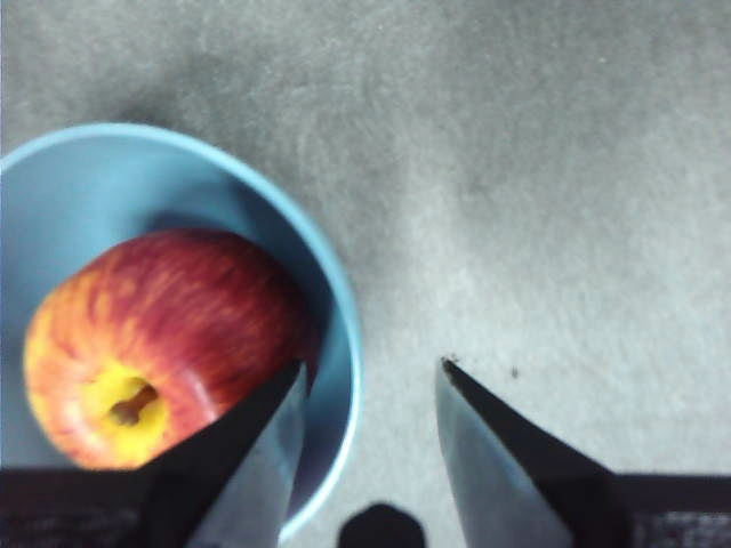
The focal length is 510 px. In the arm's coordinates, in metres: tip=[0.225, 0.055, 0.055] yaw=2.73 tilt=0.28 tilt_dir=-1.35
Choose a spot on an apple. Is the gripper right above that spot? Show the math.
Apple: pixel (160, 341)
Going straight down, the gripper lands at: (374, 371)
Gap right in the image ≈ -0.046 m
Gap up in the image ≈ 0.011 m
Image right, in the arm's axes = (cos(yaw), sin(yaw)) = (cos(2.73), sin(2.73)) = (-0.916, 0.400)
Image up, in the arm's axes = (-sin(yaw), cos(yaw)) = (-0.400, -0.916)
Move = gap right × image right + gap up × image up = -0.046 × (-0.916, 0.400) + 0.011 × (-0.400, -0.916) = (0.038, -0.028) m
Goal = tip + move = (0.225, 0.055) + (0.038, -0.028) = (0.263, 0.027) m
Length of the move = √(0.038² + (-0.028)²) = 0.047 m
Lined up (within 0.02 m)? 0.047 ≥ 0.02, so no
